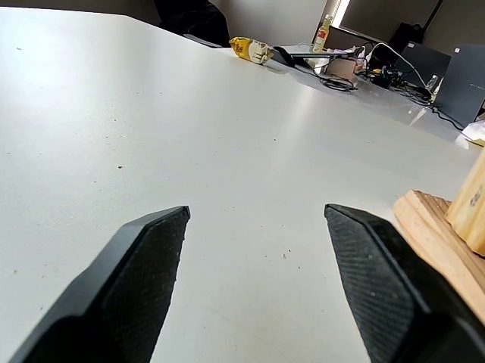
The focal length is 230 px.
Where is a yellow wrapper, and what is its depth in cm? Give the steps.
Location: (250, 49)
Endpoints: (230, 43), (270, 56)
Apparent size = √((270 - 230)² + (56 - 43)²) = 42 px
Real size ≈ 10.3 cm
Distance from the camera = focal length · real size / apparent size = 230 · 10.3 / 42 = 56.4 cm
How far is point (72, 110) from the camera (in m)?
0.189
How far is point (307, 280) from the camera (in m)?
0.127
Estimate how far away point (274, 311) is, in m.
0.109
